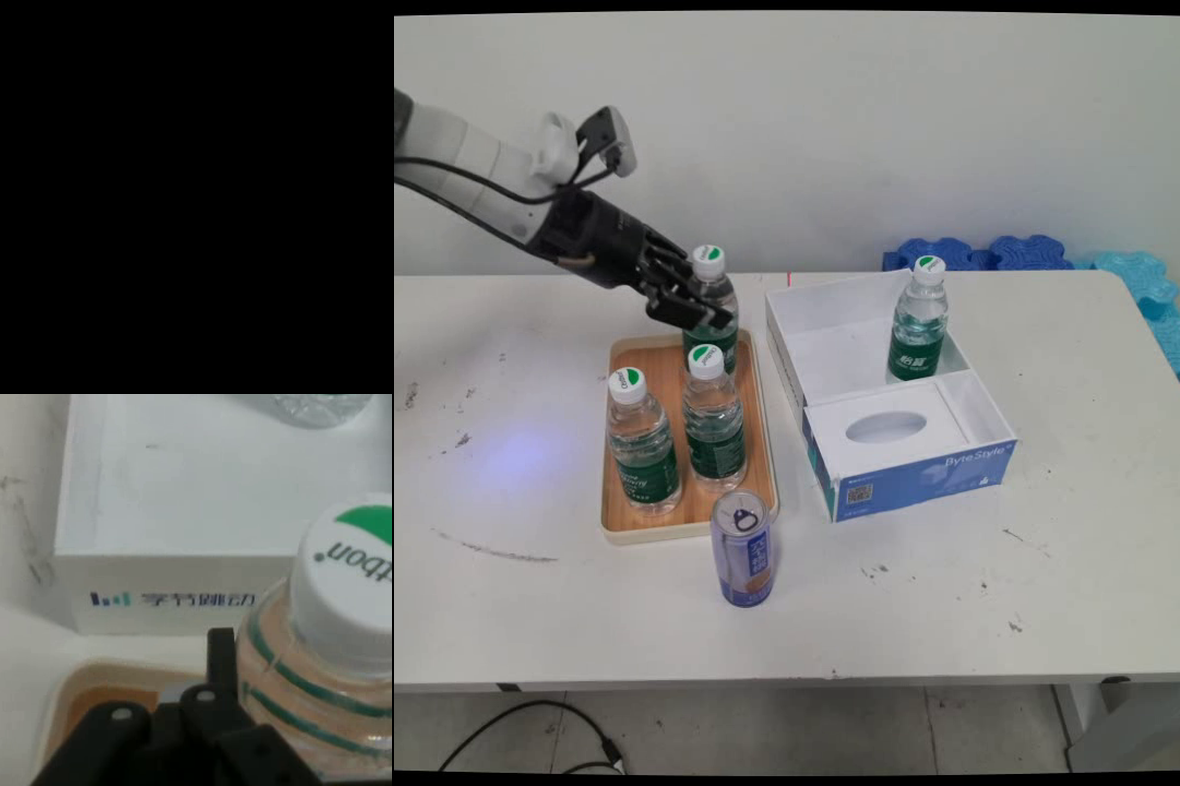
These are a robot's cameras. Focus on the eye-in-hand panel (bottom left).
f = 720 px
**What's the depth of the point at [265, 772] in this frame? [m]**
It's 0.111 m away.

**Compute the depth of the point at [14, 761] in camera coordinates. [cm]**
Looks like 33.7 cm.

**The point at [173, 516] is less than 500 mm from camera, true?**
yes

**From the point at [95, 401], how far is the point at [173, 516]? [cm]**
approx 7.3 cm

